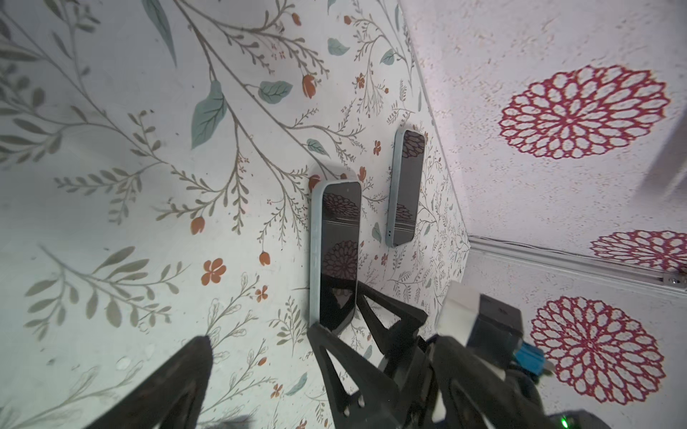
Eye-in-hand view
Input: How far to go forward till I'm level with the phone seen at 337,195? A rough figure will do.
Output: 6 inches forward.
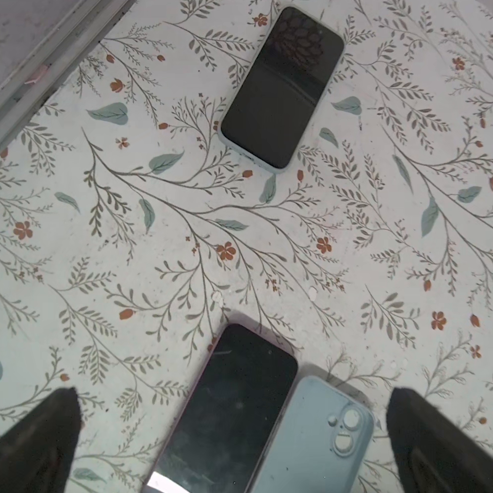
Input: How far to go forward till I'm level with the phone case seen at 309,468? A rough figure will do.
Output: 4 inches forward.
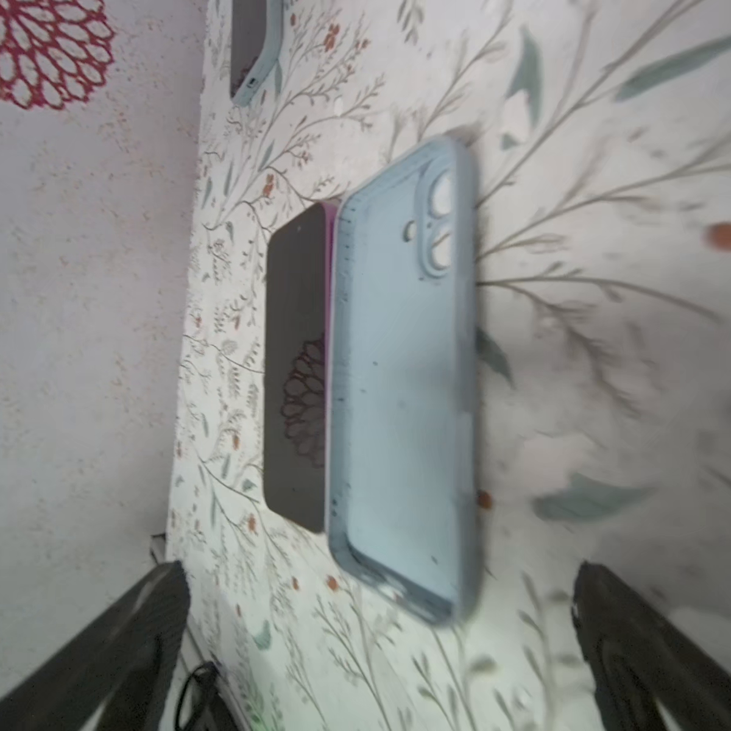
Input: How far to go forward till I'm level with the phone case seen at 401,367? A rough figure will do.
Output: 3 inches forward.
